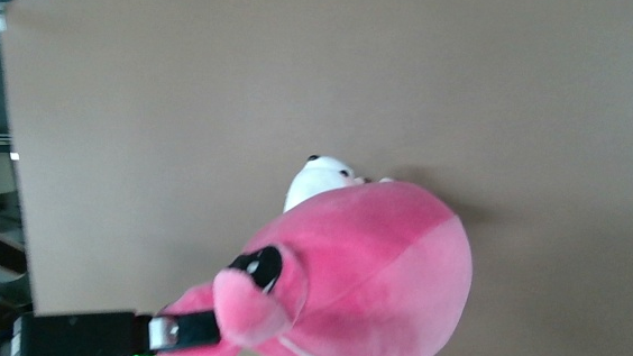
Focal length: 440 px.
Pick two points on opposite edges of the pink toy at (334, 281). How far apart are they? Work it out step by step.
Actual size: about 12.9 cm
Endpoints: (219, 272), (467, 293)
Apparent size = sqrt((467 - 219)^2 + (293 - 272)^2) = 249 px
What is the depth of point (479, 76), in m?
0.53
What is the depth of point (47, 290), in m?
1.39
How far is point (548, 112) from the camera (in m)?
0.49
